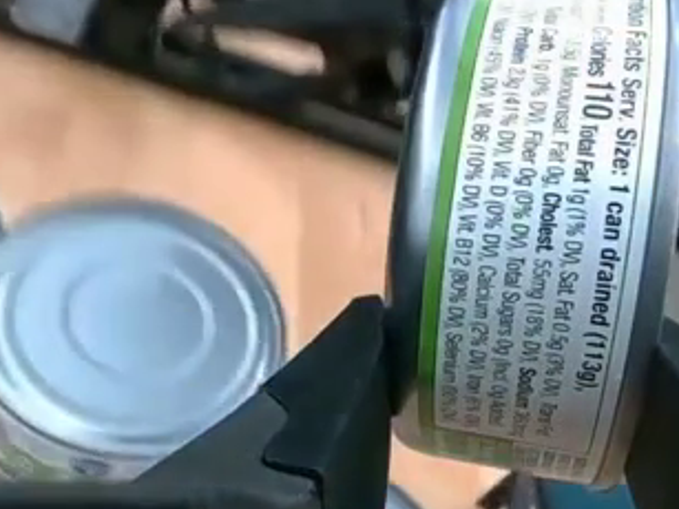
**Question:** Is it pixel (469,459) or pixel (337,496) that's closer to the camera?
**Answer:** pixel (337,496)

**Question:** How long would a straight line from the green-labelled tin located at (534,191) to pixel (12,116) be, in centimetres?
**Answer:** 56.7

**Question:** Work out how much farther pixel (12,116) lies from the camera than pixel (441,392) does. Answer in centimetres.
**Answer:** 47.8

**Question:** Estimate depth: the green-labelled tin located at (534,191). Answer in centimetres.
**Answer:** 8.5

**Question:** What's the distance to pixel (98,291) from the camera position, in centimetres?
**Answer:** 22.3

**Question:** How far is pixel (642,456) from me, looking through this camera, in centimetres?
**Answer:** 8.6

